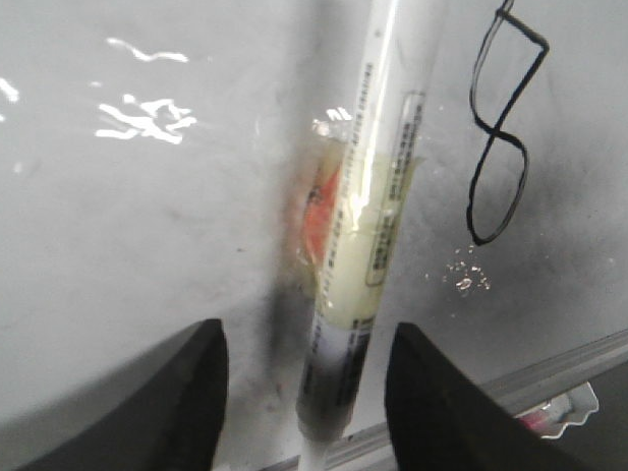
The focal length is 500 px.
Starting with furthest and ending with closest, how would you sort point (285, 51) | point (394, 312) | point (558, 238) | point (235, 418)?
point (558, 238) > point (394, 312) > point (235, 418) > point (285, 51)

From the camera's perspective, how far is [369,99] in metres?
0.095

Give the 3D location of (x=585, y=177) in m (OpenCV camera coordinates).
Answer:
(0.118, -0.025, 0.219)

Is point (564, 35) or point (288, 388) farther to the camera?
point (564, 35)

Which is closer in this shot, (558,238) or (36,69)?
(36,69)

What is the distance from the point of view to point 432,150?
0.508 ft

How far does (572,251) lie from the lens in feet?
0.767

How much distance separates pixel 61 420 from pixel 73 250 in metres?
0.034

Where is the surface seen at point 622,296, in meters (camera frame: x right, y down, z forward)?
(0.174, 0.034, 0.288)

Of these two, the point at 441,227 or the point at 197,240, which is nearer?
the point at 197,240

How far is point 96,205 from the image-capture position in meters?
0.091

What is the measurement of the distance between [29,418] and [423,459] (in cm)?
7.2

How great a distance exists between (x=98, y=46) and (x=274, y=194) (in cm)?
4.7

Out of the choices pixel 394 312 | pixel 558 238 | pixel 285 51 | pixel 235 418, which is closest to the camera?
pixel 285 51

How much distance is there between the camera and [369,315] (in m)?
0.105

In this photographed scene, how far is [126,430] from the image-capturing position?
0.071 meters

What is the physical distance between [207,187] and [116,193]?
0.018 m

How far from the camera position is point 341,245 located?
0.329 ft

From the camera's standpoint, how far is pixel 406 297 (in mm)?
169

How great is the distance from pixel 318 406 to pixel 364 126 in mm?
61

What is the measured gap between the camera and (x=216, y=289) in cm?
11.2

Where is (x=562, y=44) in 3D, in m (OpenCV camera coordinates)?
(0.089, -0.068, 0.179)

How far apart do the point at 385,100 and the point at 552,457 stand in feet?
0.208
